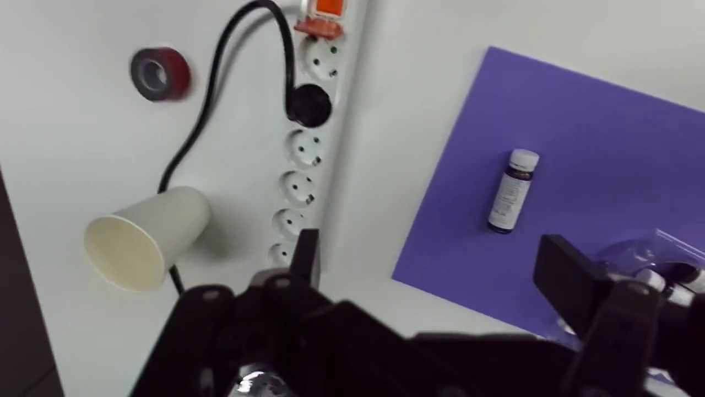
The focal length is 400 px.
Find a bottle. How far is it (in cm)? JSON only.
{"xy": [509, 196], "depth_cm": 36.3}
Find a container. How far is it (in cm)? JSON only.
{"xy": [642, 250], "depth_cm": 38.0}
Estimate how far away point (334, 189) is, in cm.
43.0
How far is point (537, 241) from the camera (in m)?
0.401
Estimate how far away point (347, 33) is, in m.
0.331
